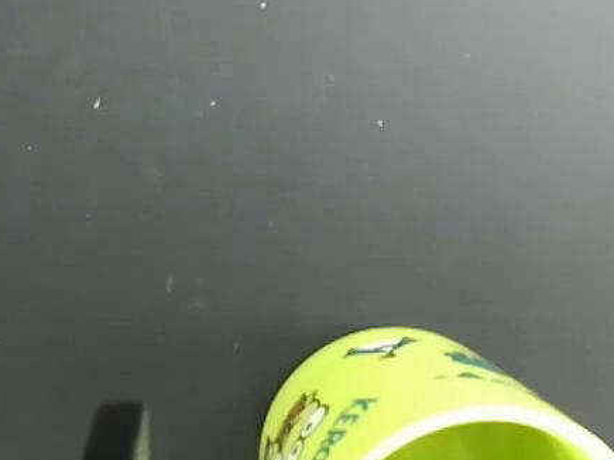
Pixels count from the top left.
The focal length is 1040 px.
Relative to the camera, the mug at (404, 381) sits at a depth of 26.2 cm.
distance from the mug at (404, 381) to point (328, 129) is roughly 9.1 cm
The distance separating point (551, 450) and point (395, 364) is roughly 5.1 cm.
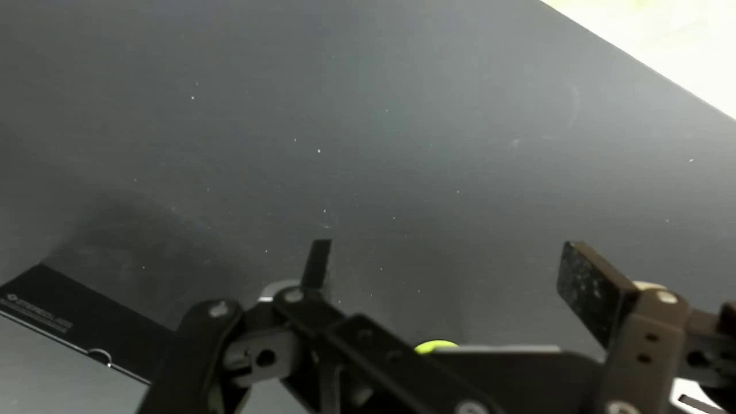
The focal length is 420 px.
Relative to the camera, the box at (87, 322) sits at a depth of 38.0 cm.
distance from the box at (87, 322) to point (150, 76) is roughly 22.7 cm
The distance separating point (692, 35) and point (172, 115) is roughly 49.3 cm.
